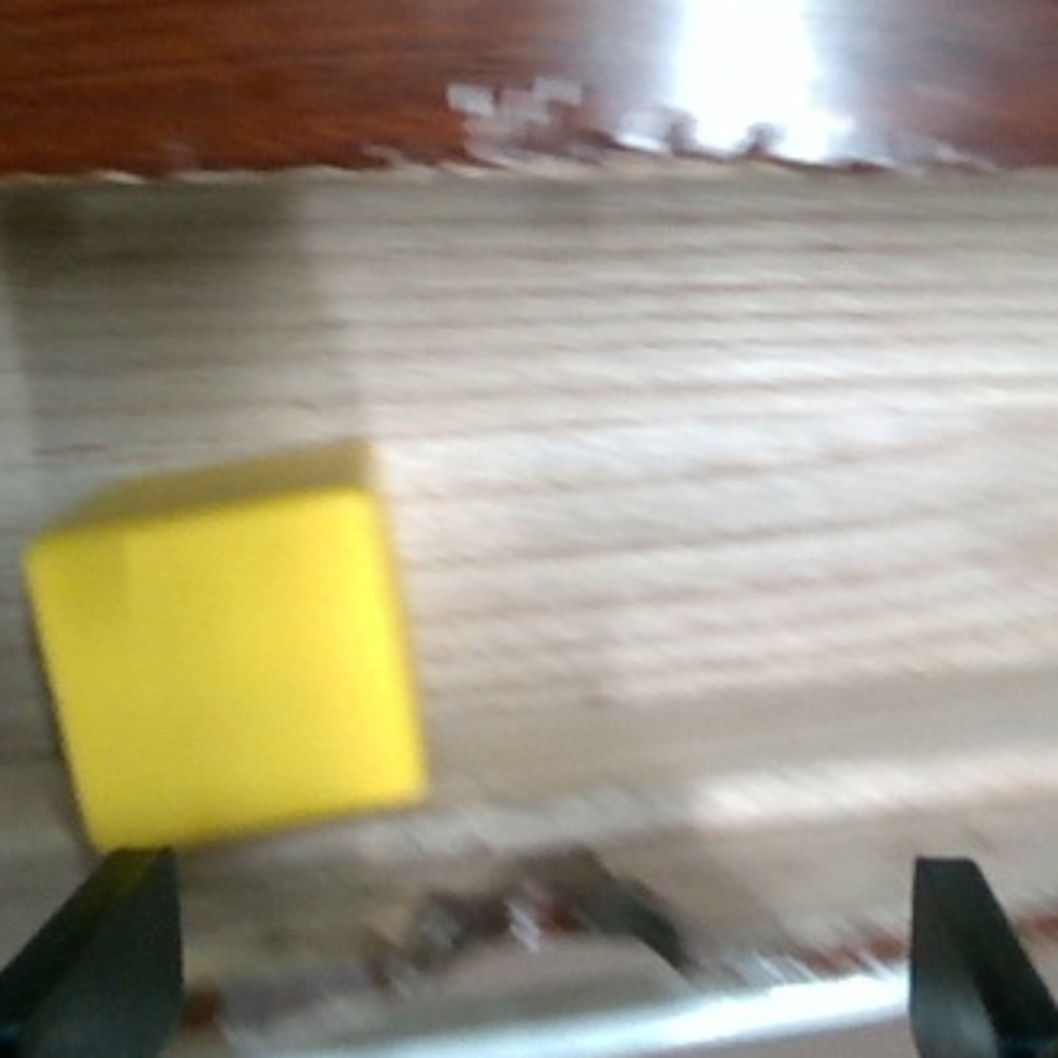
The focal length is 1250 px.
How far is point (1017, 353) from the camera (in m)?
0.252
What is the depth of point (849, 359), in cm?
24.5
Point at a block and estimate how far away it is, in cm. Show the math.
Location: (233, 653)
Opposite edges: (47, 686), (405, 618)
Size in the image = √((405 − 47)² + (686 − 618)²) = 364 px
True size ≈ 5.1 cm
Depth = focal length × true size / size in the image = 1250 × 5.1 / 364 = 17.5 cm
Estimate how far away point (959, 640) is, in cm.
25.6
